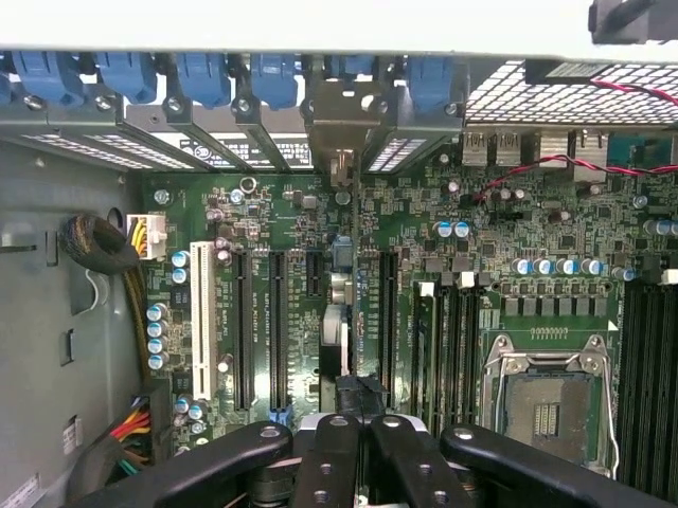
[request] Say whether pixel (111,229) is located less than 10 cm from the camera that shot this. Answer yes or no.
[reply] No
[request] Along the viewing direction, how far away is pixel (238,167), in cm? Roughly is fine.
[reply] ~22 cm
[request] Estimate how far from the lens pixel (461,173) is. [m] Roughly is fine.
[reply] ~0.23 m
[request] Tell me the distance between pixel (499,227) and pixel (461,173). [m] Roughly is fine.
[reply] ~0.04 m
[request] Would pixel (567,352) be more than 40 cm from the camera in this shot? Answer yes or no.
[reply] No
